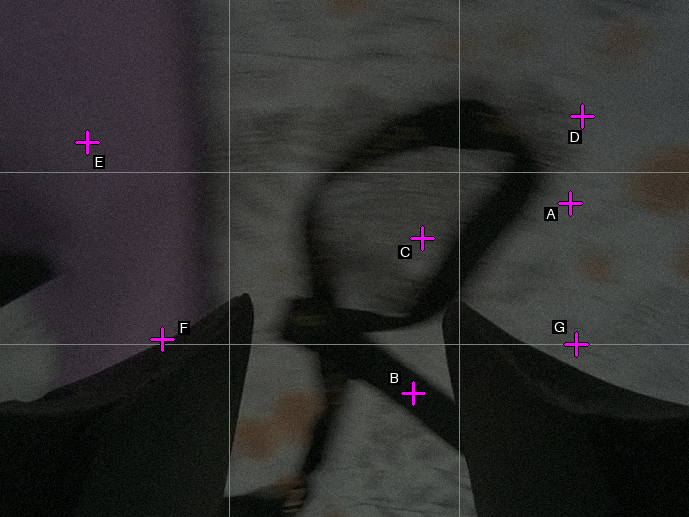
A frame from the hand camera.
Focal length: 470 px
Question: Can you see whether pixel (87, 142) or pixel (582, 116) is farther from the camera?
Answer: Probably pixel (87, 142).

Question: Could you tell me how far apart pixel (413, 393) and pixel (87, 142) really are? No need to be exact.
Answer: The distance is about 280mm.

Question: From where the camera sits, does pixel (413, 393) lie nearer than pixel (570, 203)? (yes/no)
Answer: no

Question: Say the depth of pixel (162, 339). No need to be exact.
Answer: Roughly 336mm from the viewpoint.

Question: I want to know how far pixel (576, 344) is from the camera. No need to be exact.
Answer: 235mm from the camera.

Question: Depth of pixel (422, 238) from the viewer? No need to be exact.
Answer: I'd say 256mm.

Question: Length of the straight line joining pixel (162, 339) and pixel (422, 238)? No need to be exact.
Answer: Around 200mm.

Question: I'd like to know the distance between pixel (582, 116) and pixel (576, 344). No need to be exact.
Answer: approx 112mm

